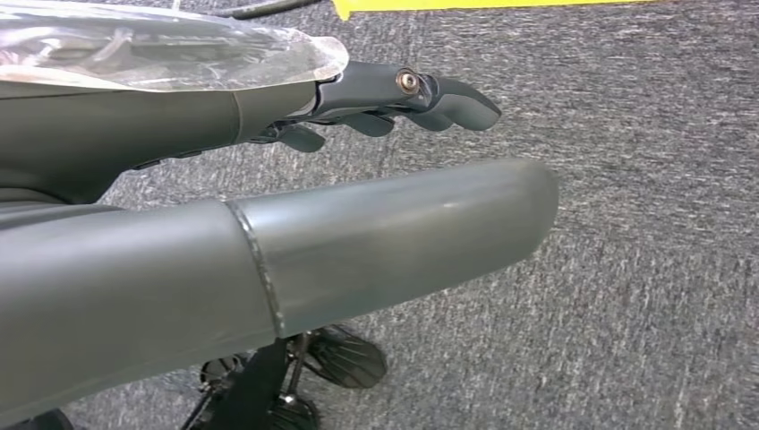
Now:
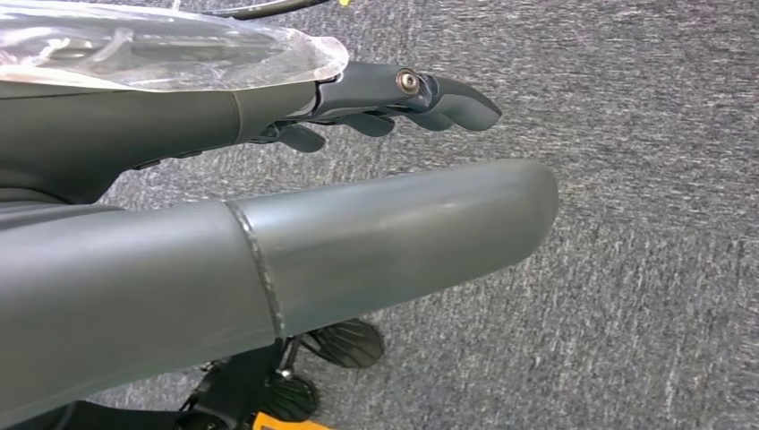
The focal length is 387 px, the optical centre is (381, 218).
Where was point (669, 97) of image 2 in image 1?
[673, 115]
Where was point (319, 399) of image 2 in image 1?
[319, 419]
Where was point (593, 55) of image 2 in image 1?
[596, 72]
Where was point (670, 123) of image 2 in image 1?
[674, 141]
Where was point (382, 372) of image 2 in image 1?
[385, 392]
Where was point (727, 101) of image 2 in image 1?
[730, 119]
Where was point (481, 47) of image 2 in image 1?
[483, 64]
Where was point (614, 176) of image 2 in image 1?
[619, 193]
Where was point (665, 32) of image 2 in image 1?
[667, 51]
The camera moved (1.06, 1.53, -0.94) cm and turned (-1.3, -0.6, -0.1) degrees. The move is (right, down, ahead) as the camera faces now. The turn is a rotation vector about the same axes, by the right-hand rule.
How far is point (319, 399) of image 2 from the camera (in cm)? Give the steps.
Same point in image 1: (319, 419)
Lens distortion: small
Corrected for the turn = (319, 419) rotated by (1.3, 0.6, 0.1) degrees = (323, 408)
Shift in y = 408 - 399 = 9 px, too small to triangulate
Depth by eye ~ 73.0 cm
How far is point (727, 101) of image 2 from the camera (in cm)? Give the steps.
Same point in image 1: (730, 119)
Lens distortion: small
Corrected for the turn = (730, 119) rotated by (1.3, 0.6, 0.1) degrees = (740, 109)
Shift in x = 740 - 727 = 13 px
Pixels from centre = 740 - 381 = 359 px
Depth = (focal length * move right - pixels from centre * move ahead) / shift = (387 * 1.06 - 359 * (-0.94)) / 13 = (410.22 - (-337.46)) / 13 = 747.68 / 13 = 57.5 cm
